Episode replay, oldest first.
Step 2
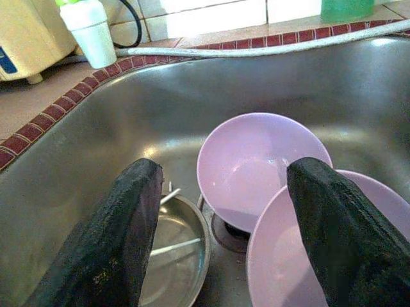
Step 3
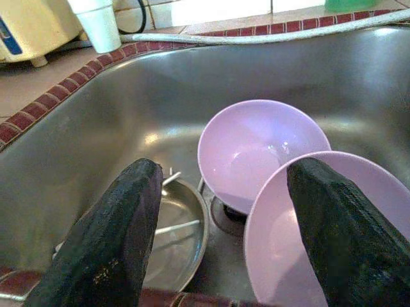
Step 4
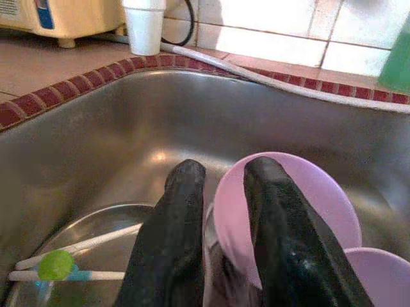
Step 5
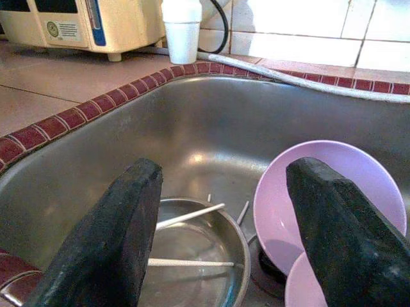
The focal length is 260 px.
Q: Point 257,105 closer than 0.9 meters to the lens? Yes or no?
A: Yes.
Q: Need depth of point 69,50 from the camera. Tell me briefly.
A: 0.401 meters, roughly.
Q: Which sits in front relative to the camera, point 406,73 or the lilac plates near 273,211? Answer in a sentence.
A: The lilac plates near 273,211 are nearer.
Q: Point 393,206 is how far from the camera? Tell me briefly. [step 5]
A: Approximately 0.253 meters.
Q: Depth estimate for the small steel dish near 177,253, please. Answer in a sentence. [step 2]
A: The small steel dish near 177,253 sits about 0.270 meters away.
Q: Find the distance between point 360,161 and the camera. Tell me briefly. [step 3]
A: 0.207 meters from the camera.
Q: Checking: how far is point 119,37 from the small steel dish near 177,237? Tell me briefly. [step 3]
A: Around 0.291 meters.
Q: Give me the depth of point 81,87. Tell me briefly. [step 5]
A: Roughly 0.282 meters.
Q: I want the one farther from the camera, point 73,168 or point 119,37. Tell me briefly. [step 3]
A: Looks like point 119,37.
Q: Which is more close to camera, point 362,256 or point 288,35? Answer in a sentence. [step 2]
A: Pretty sure it's point 362,256.
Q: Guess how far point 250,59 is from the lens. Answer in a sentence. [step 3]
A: That's 0.340 meters.
